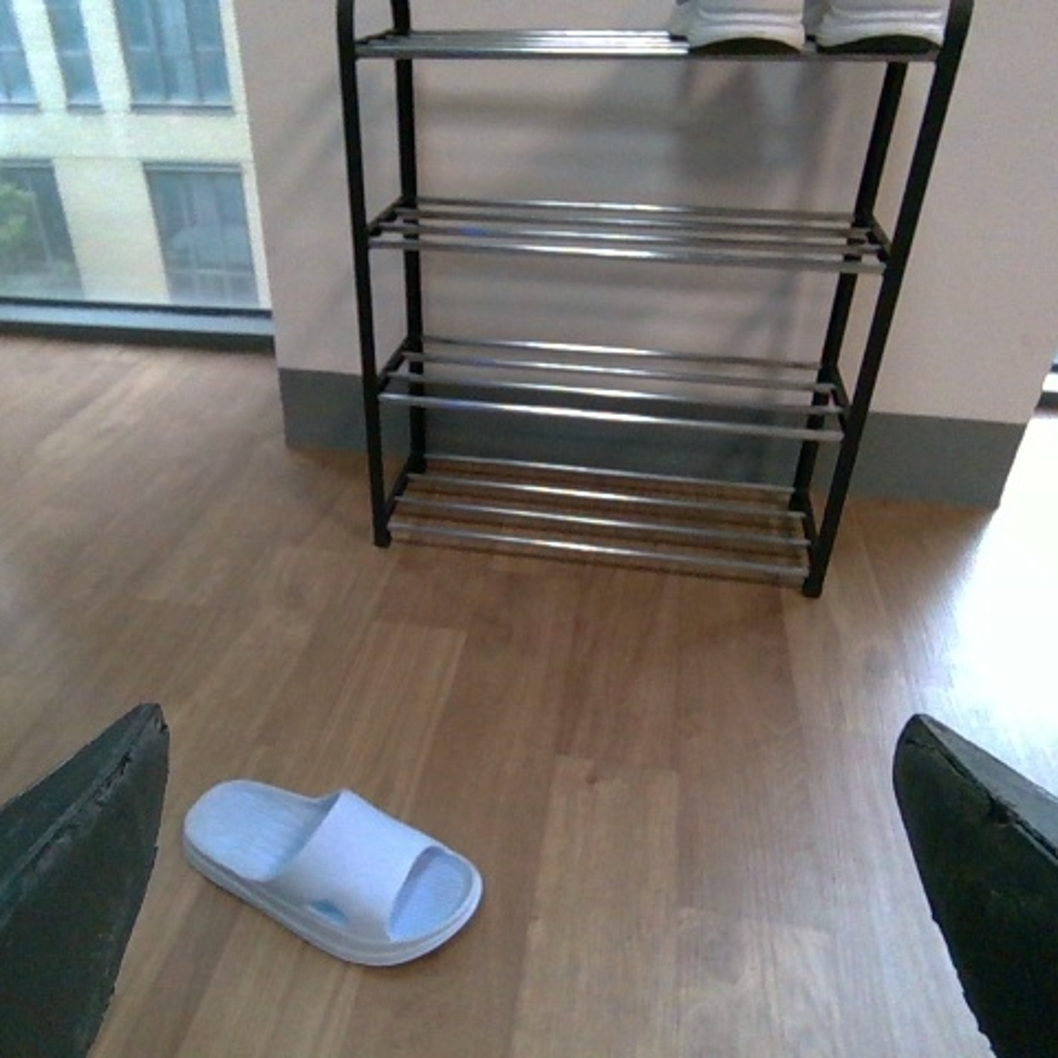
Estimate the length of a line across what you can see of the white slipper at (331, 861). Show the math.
Real span ≈ 10.3 cm
Edges: (292, 929), (365, 803)
Apparent span = √((365 - 292)² + (929 - 803)²) = 146 px
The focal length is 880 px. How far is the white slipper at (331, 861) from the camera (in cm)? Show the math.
Distance from the camera = focal length × real span / apparent span = 880 × 10.3 / 146 = 62.1 cm
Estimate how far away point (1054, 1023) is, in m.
0.07
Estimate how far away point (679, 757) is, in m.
0.79
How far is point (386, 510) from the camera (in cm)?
107.8
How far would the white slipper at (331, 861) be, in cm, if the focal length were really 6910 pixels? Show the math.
Distance from the camera = focal length × real span / apparent span = 6910 × 10.3 / 146 = 487.5 cm
